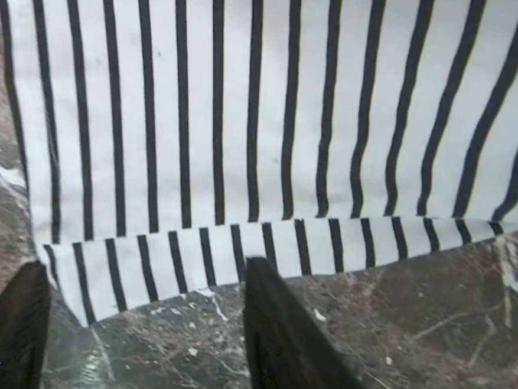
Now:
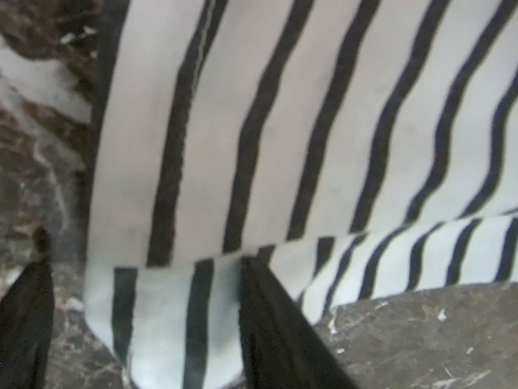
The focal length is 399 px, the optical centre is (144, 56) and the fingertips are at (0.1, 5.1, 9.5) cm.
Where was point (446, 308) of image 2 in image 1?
[317, 308]
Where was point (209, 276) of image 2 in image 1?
[114, 248]
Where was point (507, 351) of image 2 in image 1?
[443, 370]
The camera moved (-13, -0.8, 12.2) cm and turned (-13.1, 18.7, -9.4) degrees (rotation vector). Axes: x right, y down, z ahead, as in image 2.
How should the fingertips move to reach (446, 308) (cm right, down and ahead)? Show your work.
Same point in image 1: (317, 308)
Lens distortion: small
With the camera's turn undone = (317, 308) rotated by (13.1, -18.7, 9.4) degrees = (138, 194)
Disparity in x = 138 - 446 = -308 px
Pixels from centre = 138 - 144 = -6 px
Depth = (focal length * move right - pixels from centre * move ahead) / disparity = (399 * (-13) - (-6) * 12.2) / (-308) = (-5187 - (-73.2)) / (-308) = -5113.8 / (-308) = 16.6 cm
Right of the camera ~ 12.6 cm
Down from the camera ~ 9.8 cm
From the fingertips = (right, down, depth) - fingertips = (12.6, 9.8, 16.6) - (0.1, 5.1, 9.5) = (12.5, 4.7, 7.1) cm
Would the fingertips close on that exact spot? no
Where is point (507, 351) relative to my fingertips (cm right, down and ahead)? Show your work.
Same point in image 1: (443, 370)
Lens distortion: small
With the camera's turn undone = (443, 370) rotated by (13.1, -18.7, 9.4) degrees = (219, 236)
Disparity in x = 219 - 507 = -288 px
Pixels from centre = 219 - 144 = 75 px
Depth = (focal length * move right - pixels from centre * move ahead) / disparity = (399 * (-13) - 75 * 12.2) / (-288) = (-5187 - 915) / (-288) = -6102 / (-288) = 21.2 cm
Right of the camera ~ 19.4 cm
Down from the camera ~ 14.7 cm
From the fingertips = (right, down, depth) - fingertips = (19.4, 14.7, 21.2) - (0.1, 5.1, 9.5) = (19.3, 9.6, 11.7) cm
Would the fingertips close on that exact spot? no
